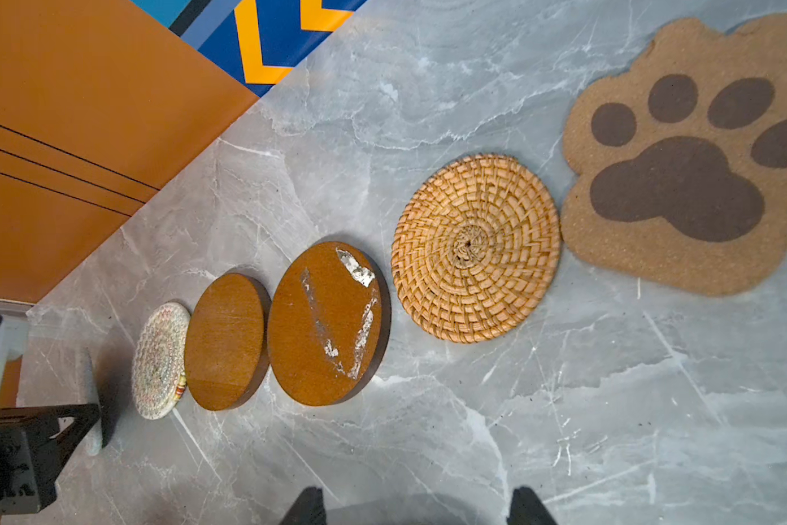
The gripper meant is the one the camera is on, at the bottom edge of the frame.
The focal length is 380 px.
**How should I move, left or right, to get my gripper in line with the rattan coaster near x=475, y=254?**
right

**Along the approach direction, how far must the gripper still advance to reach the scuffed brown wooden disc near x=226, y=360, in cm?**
19.6cm

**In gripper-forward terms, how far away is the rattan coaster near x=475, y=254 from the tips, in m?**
0.146m

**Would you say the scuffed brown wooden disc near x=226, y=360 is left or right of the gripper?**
left

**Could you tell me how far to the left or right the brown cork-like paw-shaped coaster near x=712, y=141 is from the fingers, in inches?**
right: 5.2in

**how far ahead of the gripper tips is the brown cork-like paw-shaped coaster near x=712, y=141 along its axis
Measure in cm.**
11.8cm

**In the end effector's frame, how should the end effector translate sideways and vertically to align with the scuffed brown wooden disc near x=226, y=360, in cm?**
left: 15.8cm and down: 10.2cm

